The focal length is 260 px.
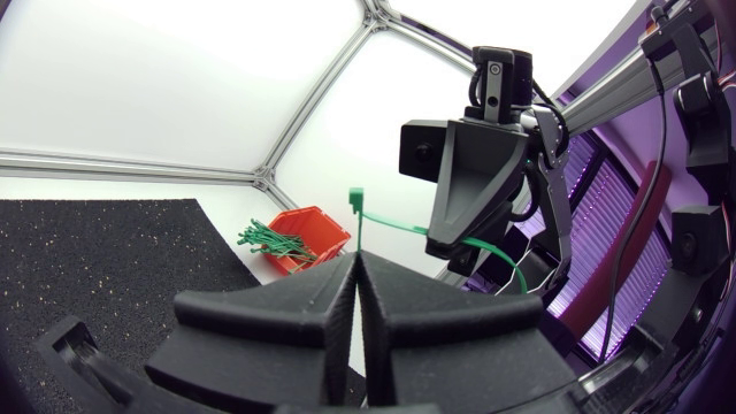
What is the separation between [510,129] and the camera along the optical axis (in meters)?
0.132

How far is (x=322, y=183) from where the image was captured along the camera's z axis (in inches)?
34.62

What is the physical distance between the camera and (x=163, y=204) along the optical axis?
464mm

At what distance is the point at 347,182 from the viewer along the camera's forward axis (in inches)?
33.47

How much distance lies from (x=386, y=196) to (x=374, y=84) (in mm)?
371

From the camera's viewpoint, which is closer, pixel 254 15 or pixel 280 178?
pixel 254 15

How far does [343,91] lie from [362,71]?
97 millimetres

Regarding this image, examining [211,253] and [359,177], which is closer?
[211,253]

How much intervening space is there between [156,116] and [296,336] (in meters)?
0.653

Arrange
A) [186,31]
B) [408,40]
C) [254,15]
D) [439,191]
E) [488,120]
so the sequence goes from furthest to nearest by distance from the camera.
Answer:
[408,40] → [254,15] → [186,31] → [488,120] → [439,191]

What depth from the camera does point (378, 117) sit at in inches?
32.12

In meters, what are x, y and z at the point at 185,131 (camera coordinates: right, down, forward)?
(-0.447, -0.146, 0.564)

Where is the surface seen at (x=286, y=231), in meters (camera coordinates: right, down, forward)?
(-0.187, 0.117, 0.670)

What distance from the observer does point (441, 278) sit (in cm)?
72.2

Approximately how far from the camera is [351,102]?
2.780ft

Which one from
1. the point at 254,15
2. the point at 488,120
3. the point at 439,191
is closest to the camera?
the point at 439,191

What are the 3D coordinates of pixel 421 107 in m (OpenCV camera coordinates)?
(0.200, -0.250, 0.771)

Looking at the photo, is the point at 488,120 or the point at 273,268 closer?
the point at 488,120

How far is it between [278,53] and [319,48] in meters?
0.163

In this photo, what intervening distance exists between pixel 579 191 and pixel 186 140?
2769 mm

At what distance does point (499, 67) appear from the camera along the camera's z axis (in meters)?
0.124

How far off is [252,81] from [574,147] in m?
2.660

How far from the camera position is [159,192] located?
19.51 inches
